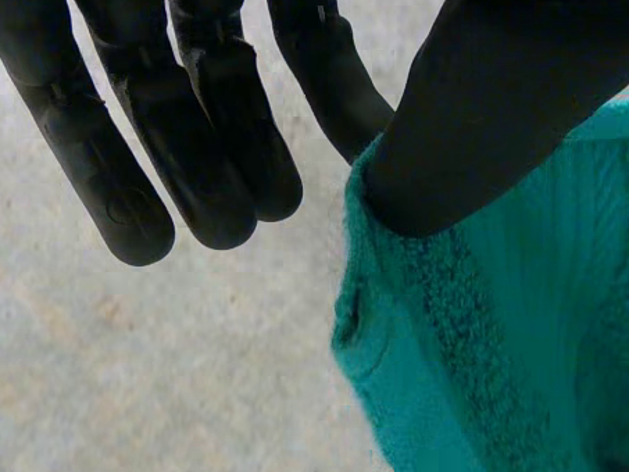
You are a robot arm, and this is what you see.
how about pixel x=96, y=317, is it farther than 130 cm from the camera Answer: No.
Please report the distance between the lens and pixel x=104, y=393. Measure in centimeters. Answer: Maybe 60.5 cm.
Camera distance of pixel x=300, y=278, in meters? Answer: 0.664 m, roughly.
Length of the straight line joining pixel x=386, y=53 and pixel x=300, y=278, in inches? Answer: That's roughly 12.6 in.
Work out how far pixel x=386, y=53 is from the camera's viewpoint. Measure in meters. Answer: Somewhere near 0.732 m.
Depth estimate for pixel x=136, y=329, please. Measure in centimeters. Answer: Pixel x=136, y=329 sits about 62.3 cm away.
